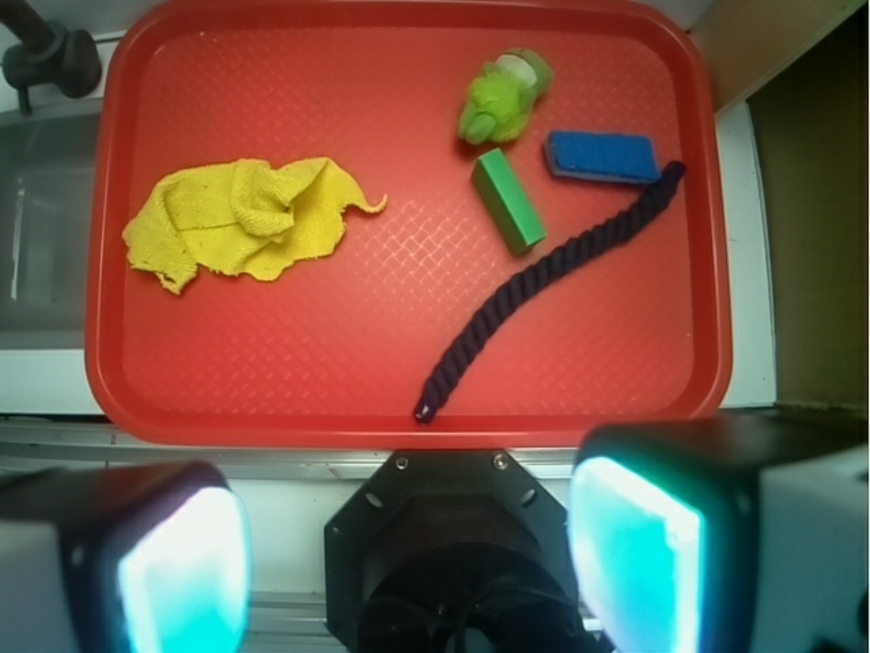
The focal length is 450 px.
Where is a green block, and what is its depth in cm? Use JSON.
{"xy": [494, 177], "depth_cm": 26.2}
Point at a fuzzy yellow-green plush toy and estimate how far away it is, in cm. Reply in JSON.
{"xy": [503, 95], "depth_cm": 26.1}
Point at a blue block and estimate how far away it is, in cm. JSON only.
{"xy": [585, 155], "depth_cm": 27.3}
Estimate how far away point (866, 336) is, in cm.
23.2
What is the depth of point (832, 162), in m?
0.244
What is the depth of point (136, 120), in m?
0.289
